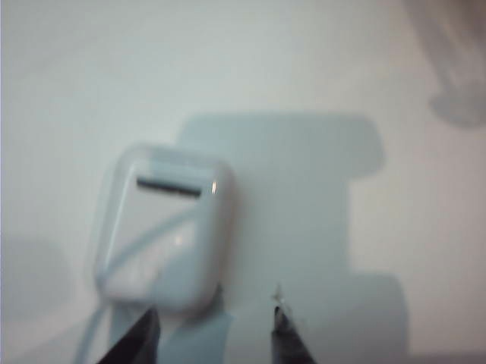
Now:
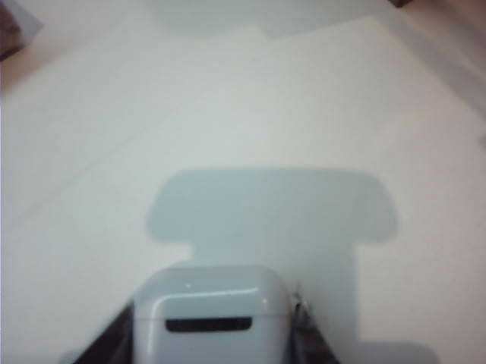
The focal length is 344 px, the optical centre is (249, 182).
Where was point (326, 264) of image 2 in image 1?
[271, 179]
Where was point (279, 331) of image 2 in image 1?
[217, 208]
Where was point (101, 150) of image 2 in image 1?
[112, 43]
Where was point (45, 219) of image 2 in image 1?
[57, 90]
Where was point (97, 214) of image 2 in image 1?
[100, 96]
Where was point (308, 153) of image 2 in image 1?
[284, 90]
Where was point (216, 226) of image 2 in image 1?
[194, 130]
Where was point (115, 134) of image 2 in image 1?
[127, 32]
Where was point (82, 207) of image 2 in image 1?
[89, 87]
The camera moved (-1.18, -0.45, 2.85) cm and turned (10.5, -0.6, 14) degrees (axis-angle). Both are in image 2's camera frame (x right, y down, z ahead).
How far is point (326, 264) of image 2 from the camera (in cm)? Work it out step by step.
In image 1: (271, 179)
Lens distortion: small
Corrected for the turn = (271, 179) rotated by (-10.5, 0.6, -14) degrees = (281, 236)
Shift in x = 281 − 326 = -45 px
Pixels from centre = 281 − 249 = 32 px
Depth = (focal length × move right − pixels from centre × move ahead) ÷ shift = (344 × (-1.18) − 32 × 2.85) ÷ (-45) = (-405.92 − 91.2) ÷ (-45) = -497.12 ÷ (-45) = 11.0 cm
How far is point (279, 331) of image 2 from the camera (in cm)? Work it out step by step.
In image 1: (217, 208)
Lens distortion: small
Corrected for the turn = (217, 208) rotated by (-10.5, 0.6, -14) degrees = (235, 279)
Shift in y = 279 − 331 = -52 px
Pixels from centre = 279 − 182 = 97 px
Depth = (focal length × move down − pixels from centre × move ahead) ÷ shift = (344 × (-0.45) − 97 × 2.85) ÷ (-52) = (-154.8 − 276.45) ÷ (-52) = -431.25 ÷ (-52) = 8.3 cm
